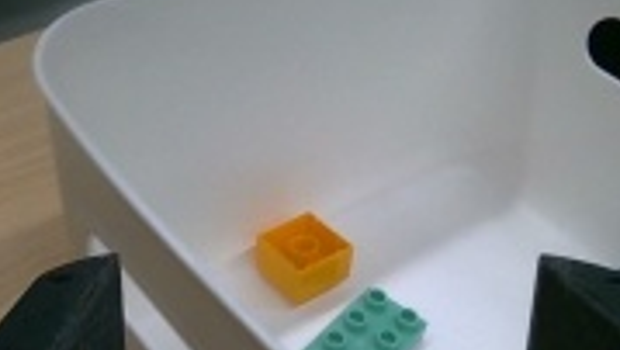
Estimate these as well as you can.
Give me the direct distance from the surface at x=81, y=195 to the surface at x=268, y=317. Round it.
14 centimetres
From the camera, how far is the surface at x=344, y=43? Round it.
32 centimetres
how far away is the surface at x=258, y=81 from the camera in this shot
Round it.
30 centimetres
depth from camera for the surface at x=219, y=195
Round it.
32 centimetres
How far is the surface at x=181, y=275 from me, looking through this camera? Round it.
16 centimetres
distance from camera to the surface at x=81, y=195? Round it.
20 centimetres
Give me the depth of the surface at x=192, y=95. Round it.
28 centimetres
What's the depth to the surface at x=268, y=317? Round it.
33 centimetres
